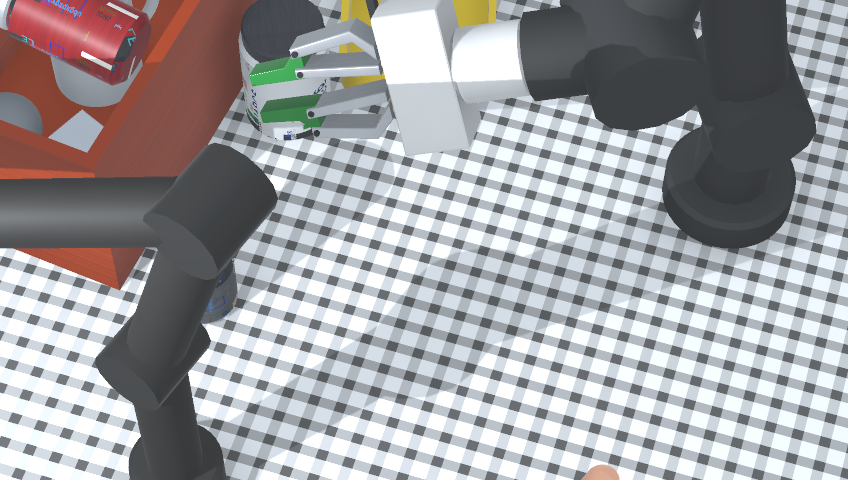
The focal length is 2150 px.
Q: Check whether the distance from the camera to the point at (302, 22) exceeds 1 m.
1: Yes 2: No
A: 1
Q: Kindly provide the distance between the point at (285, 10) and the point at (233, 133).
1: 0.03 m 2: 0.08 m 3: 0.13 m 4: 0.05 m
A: 3
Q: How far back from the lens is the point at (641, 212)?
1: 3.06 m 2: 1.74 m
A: 2
